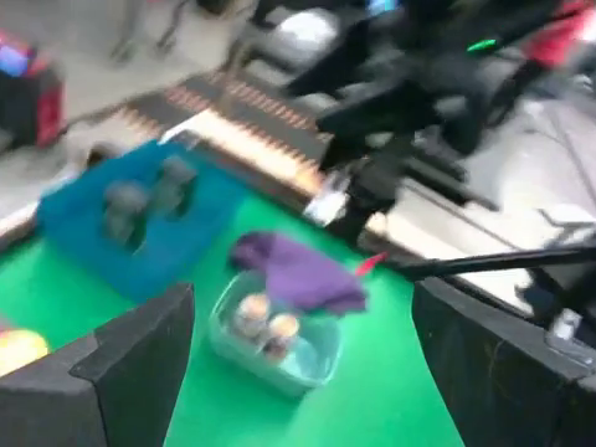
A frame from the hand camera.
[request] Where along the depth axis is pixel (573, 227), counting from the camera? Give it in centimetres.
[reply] about 159.1 cm
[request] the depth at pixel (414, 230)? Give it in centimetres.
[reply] about 85.3 cm
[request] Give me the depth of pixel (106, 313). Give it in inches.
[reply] about 18.4 in
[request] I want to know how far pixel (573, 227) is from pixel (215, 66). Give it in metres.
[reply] about 2.889 m
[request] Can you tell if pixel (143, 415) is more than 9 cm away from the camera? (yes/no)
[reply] no
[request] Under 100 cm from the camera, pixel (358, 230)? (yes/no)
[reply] yes
